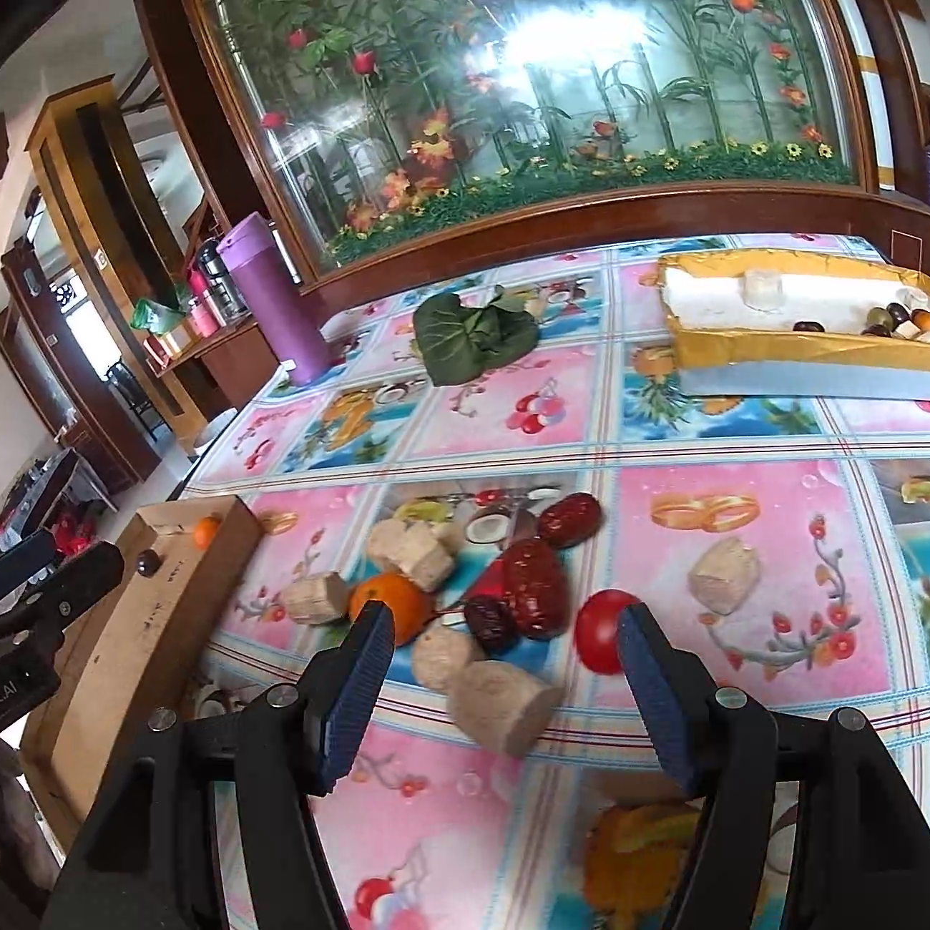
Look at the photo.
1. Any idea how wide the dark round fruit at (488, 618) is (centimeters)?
1.8
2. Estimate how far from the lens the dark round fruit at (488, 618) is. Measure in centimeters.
17.4
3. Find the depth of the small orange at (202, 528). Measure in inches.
10.9
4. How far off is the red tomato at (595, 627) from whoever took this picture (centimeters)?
14.9
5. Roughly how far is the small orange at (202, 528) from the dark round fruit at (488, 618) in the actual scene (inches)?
9.7
